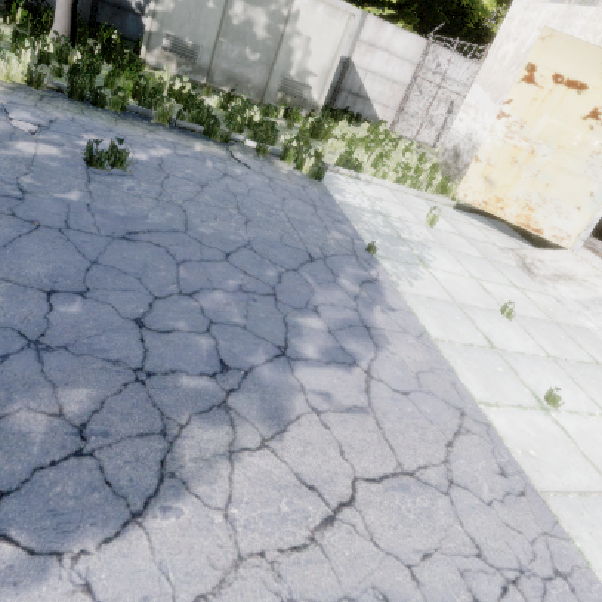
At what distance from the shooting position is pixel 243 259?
5615mm

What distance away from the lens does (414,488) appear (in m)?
3.61

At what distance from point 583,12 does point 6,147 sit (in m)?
12.8

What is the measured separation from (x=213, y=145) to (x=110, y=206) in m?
3.95

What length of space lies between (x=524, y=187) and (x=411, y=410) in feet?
26.0

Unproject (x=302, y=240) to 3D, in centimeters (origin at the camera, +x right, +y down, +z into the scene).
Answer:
(3, -89, 670)

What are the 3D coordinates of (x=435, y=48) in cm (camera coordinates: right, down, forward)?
(509, -958, 1696)

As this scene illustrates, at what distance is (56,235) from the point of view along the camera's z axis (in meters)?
4.69

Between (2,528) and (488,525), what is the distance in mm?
3087

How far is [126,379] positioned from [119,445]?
1.89 feet

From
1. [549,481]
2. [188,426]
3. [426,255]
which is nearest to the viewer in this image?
[188,426]

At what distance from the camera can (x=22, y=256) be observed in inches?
167

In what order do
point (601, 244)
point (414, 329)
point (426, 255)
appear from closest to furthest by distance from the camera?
1. point (414, 329)
2. point (426, 255)
3. point (601, 244)

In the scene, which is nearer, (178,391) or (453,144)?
(178,391)

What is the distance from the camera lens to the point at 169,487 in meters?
2.95

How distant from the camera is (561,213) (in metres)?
10.2

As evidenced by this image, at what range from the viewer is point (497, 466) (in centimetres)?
414

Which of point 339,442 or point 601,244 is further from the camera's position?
point 601,244

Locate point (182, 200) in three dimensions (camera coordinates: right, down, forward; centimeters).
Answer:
(-160, -139, 640)

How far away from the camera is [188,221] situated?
595 cm

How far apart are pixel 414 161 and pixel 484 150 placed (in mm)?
5209

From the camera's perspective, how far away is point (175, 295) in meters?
4.56

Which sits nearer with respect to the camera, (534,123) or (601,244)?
(534,123)
